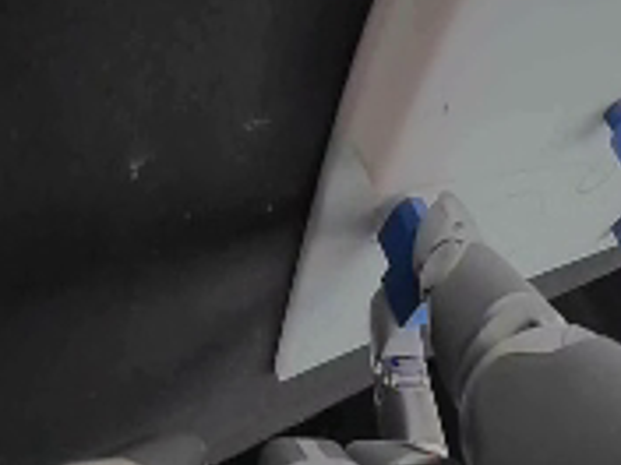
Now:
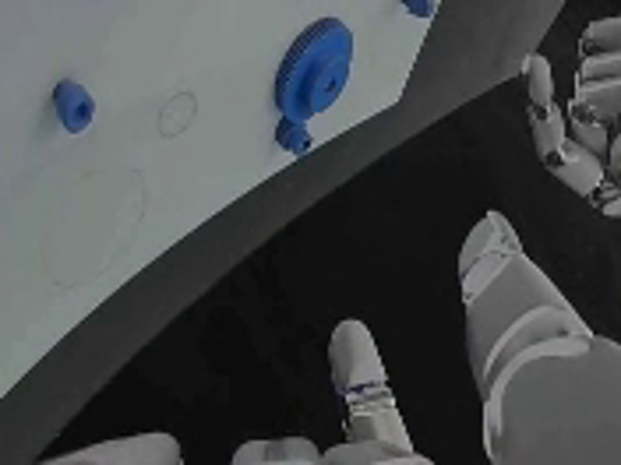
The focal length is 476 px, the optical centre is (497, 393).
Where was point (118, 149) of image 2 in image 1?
[560, 184]
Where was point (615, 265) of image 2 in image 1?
out of view
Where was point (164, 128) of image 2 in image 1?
[588, 183]
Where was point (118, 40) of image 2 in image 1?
out of view
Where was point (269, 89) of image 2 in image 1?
out of view
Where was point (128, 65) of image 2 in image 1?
out of view
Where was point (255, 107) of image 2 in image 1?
out of view
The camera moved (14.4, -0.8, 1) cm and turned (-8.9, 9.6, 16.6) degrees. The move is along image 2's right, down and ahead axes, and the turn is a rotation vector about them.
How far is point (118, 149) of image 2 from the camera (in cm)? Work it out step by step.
Match in image 1: (560, 184)
Lens distortion: too large to triangulate
Depth by eye ≈ 16.5 cm
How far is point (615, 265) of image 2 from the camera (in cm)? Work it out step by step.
Match in image 1: out of view, so can't triangulate
Depth by eye ≈ 127.2 cm
